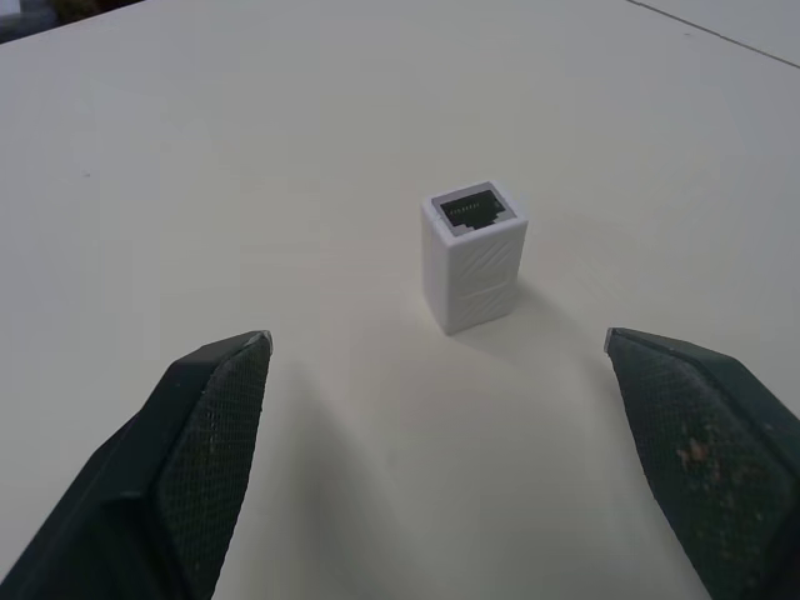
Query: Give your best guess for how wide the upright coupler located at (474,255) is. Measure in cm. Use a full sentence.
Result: The real width of the upright coupler located at (474,255) is roughly 2.2 cm.
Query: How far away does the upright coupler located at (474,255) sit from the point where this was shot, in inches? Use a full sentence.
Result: Along the camera's viewing axis, the upright coupler located at (474,255) is 4.1 in out.
